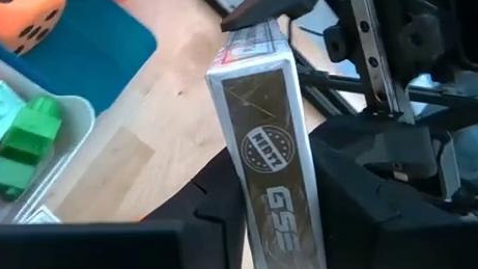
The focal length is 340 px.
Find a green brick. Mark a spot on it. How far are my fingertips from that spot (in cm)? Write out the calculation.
Where the fingertips would meet: at (272, 149), depth ≈ 11.0 cm
Green brick: at (6, 176), depth ≈ 25.9 cm
Forward = object depth - fingertip depth = 25.9 - 11.0 = 14.9 cm
Right of the fingertips ≈ -19.3 cm
Down from the fingertips ≈ 4.7 cm
Total distance = √(forward² + right² + down²) = √(14.9² + (-19.3)² + 4.7²) = 24.8 cm
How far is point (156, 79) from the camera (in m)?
0.438
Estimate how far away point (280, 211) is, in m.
0.081
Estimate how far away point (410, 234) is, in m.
0.049
